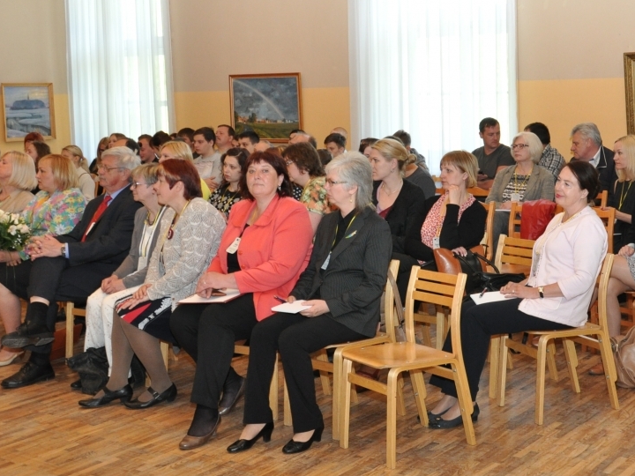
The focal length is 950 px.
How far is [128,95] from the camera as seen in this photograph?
14.3m

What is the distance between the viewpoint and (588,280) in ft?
15.6

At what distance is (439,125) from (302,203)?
18.8 ft

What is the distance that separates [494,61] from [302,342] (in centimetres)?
668

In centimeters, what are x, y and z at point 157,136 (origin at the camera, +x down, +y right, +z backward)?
(-126, -195, -1195)

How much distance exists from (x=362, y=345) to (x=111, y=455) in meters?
1.31

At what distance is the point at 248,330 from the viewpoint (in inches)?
199

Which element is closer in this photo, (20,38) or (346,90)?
(346,90)

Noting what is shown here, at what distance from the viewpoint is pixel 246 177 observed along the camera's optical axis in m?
5.18

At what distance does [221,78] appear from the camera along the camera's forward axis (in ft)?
43.5

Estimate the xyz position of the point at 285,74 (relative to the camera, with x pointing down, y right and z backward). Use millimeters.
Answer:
(-2147, -412, -12475)

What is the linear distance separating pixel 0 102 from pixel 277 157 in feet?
34.1

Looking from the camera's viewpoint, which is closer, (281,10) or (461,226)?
(461,226)

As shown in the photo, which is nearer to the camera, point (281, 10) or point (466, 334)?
point (466, 334)

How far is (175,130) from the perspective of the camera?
13790mm

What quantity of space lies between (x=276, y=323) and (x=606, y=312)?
5.58 ft

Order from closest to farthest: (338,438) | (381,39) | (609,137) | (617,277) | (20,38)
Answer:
(338,438)
(617,277)
(609,137)
(381,39)
(20,38)

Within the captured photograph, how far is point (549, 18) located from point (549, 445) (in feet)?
21.7

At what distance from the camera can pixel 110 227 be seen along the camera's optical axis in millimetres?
6437

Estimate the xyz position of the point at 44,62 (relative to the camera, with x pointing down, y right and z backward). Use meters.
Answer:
(-2.69, -4.11, -14.93)

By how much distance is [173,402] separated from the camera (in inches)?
220

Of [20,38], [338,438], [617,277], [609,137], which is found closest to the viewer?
[338,438]

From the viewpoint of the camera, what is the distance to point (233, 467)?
449 centimetres
